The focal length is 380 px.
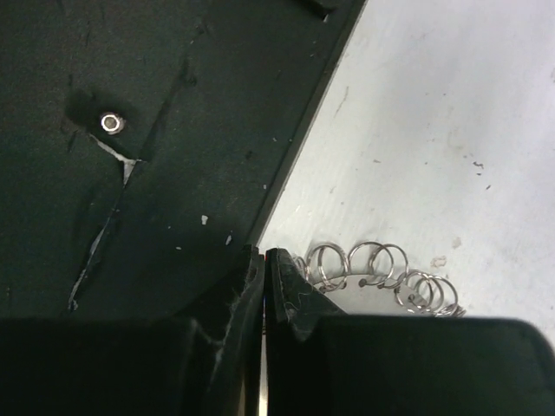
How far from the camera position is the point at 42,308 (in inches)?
5.86

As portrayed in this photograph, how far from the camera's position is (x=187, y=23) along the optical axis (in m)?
0.156

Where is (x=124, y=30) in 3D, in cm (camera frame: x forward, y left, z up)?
(14.8, 6.1, 7.1)

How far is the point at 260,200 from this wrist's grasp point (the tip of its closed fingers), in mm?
36

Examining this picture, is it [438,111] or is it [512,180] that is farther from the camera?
[512,180]

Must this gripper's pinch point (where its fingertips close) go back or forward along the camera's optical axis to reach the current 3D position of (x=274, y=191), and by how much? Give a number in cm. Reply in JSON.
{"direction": "forward", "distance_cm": 3.1}

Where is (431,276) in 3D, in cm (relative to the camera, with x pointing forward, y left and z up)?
(22.0, -9.0, -4.0)

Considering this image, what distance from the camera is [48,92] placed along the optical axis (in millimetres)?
141

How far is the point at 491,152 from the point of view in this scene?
228 mm

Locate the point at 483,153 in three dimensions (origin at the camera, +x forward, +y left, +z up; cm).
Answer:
(22.5, -12.3, 3.2)

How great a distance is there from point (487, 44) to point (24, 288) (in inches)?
10.45

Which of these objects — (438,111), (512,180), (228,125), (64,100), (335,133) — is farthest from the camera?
(512,180)

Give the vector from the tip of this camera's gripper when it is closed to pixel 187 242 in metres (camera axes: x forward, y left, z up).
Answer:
(0.019, 0.035, 0.003)

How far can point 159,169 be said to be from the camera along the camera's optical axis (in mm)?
159

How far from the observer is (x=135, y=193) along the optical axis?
6.18 inches

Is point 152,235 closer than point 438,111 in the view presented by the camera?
Yes

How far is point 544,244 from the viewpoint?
0.833 ft

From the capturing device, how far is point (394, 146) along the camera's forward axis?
20.2 centimetres

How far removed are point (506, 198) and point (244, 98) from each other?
17.7 centimetres

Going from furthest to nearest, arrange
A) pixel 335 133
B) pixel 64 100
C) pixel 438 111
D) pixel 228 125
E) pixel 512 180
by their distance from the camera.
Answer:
pixel 512 180
pixel 438 111
pixel 335 133
pixel 228 125
pixel 64 100

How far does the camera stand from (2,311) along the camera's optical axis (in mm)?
144

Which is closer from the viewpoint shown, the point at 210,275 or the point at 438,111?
the point at 210,275

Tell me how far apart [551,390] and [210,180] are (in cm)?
15.0

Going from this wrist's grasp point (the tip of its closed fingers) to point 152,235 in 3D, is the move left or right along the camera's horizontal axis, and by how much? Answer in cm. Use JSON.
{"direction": "left", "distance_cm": 4.9}

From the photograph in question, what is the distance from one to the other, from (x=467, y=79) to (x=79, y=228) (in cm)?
21.6

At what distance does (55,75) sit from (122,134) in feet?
0.105

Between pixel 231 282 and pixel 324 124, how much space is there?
11.0 centimetres
